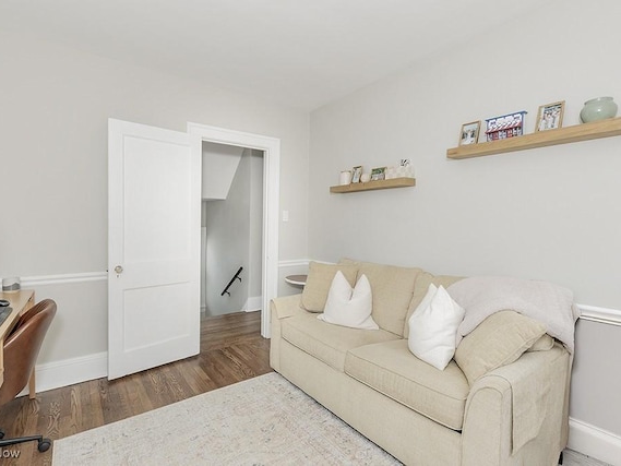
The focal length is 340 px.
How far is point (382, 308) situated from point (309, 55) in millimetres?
2103

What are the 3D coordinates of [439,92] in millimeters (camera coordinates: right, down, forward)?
(1024, -1120, 2671)

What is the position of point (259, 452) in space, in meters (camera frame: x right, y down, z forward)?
(-0.29, 1.24, 1.90)

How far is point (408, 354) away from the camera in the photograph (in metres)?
1.99

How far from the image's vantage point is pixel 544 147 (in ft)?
6.84

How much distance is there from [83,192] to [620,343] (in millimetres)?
3739

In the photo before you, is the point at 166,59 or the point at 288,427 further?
the point at 166,59

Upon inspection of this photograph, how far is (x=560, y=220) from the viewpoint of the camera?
2.02m

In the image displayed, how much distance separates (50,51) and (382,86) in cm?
273

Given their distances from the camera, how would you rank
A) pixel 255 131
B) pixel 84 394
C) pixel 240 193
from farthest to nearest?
pixel 240 193 → pixel 255 131 → pixel 84 394

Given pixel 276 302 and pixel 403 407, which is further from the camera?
pixel 276 302

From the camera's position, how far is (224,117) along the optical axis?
11.2 feet

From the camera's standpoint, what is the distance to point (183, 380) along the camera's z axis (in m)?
2.74

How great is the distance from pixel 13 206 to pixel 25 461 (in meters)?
1.69

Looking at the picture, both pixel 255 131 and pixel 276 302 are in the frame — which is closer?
pixel 276 302

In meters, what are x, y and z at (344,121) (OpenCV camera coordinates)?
(0.36, -1.19, 3.58)

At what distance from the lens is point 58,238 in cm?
262

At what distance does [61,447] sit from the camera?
6.21ft

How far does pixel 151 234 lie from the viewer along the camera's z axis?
2907 mm

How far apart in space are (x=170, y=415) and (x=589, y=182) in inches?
116

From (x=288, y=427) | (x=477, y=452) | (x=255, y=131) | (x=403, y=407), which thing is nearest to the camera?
(x=477, y=452)

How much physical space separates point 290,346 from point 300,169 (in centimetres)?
216

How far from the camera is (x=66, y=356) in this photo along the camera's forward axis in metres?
2.67
